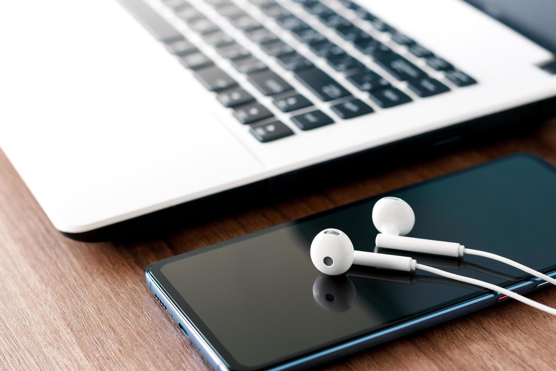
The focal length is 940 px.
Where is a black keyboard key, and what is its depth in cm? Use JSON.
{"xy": [321, 84], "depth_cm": 43.8}
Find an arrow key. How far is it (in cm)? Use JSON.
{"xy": [270, 131], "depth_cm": 40.6}
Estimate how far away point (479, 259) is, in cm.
37.0
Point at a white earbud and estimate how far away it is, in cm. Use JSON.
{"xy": [345, 256], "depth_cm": 35.4}
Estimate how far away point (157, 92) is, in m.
0.434
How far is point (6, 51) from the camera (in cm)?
46.3
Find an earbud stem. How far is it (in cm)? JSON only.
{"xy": [420, 245], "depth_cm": 36.9}
